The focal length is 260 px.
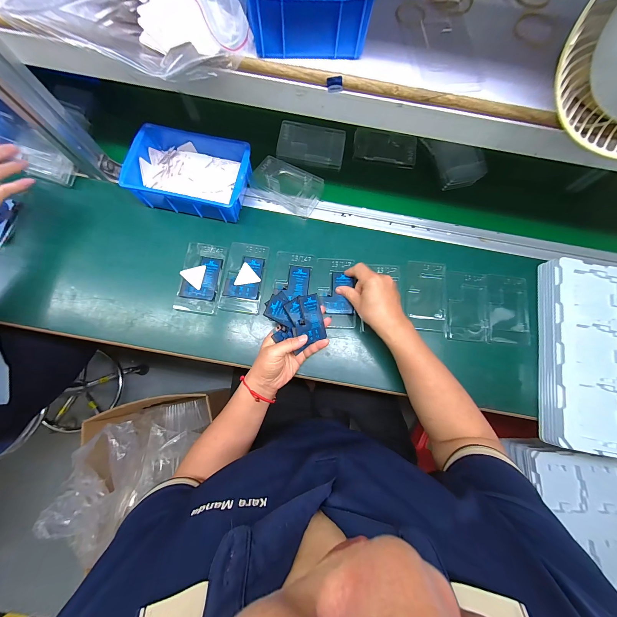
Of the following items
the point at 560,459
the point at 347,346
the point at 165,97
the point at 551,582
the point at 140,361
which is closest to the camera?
the point at 551,582

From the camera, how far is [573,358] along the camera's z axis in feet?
1.41

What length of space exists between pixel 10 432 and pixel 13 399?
5.43 inches

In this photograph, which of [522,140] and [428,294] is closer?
[522,140]

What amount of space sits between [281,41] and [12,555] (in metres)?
1.81

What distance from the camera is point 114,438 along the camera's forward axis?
554mm

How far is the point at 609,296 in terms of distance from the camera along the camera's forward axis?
0.46 m

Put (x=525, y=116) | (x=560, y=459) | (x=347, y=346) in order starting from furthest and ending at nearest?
(x=560, y=459) > (x=347, y=346) > (x=525, y=116)

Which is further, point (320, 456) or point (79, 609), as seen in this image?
point (320, 456)

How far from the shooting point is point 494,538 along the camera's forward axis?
0.21m

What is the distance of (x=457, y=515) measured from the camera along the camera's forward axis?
0.772 feet

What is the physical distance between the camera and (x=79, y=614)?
175 millimetres

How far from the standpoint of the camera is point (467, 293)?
1.588 ft

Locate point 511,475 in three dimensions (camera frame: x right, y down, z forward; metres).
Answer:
(0.232, 0.191, 0.298)

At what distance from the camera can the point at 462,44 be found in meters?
0.31

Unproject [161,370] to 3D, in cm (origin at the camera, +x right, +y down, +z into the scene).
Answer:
(-66.6, 28.3, 118.2)

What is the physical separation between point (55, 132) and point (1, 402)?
547mm

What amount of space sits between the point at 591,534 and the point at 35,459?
1770mm

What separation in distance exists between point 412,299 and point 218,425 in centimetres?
39.6

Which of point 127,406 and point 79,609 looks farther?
point 127,406

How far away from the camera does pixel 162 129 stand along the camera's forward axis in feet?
1.61

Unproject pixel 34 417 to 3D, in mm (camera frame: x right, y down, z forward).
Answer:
(-706, 281, 672)

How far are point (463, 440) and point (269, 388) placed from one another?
285 mm
